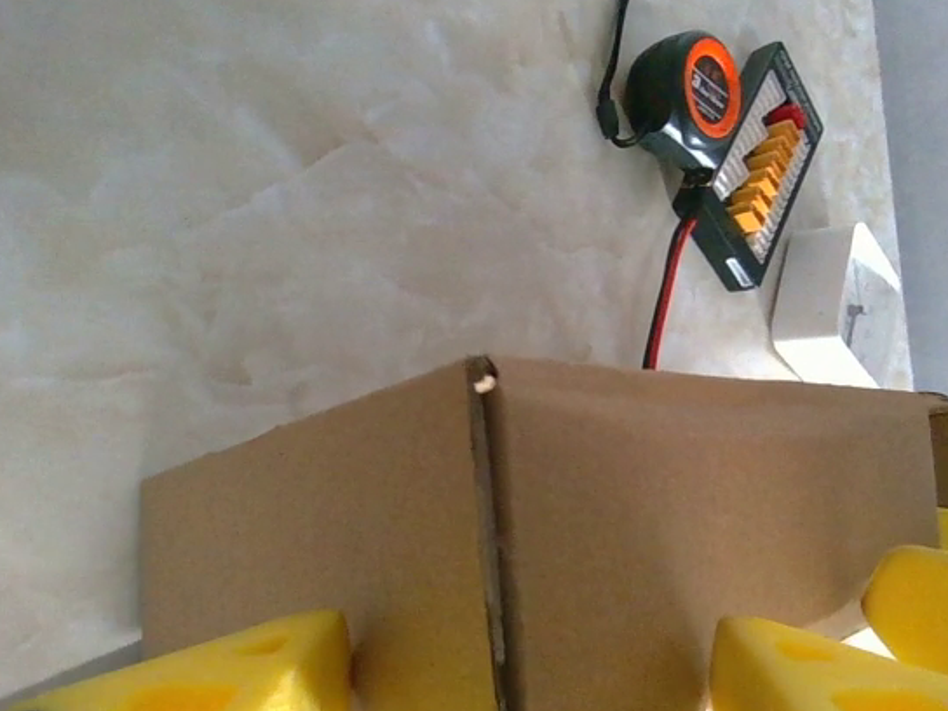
Q1. Is the white box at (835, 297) left or right of the gripper, and by how much? (in centimeters)
A1. right by 17.5

Q2. Is the tape measure left or right of the gripper, and by how much? (in centimeters)
A2. right by 6.7

Q3. If the end effector travels 40cm straight along where it's pointed, does it stop short of the white box? Yes or no?
A3. no

Q4. If we only count the gripper's forward direction, how far is the tape measure from the fingertips? (in centimeters)
A4. 26.7

Q5. How big a vertical shift, in the tool frame, aims the gripper at the tape measure? (in centimeters)
A5. up by 6.3

